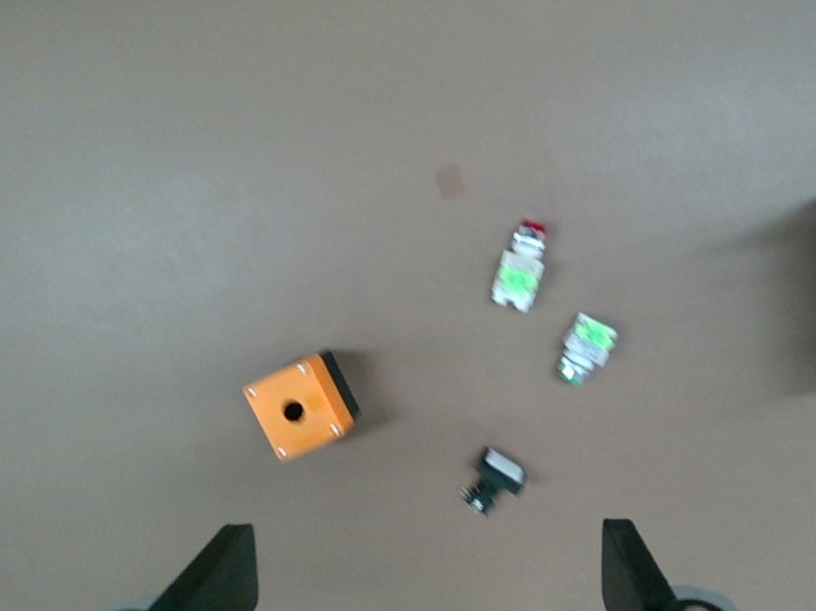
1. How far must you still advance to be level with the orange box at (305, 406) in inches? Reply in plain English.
Close to 14.9in.
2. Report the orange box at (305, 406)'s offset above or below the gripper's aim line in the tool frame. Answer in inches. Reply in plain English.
You'd move 2.3in down.
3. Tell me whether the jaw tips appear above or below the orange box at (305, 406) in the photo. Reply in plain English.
The jaw tips appear below the orange box at (305, 406) in the photo.
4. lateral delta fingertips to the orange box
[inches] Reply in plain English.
Maybe 5.7in to the left.
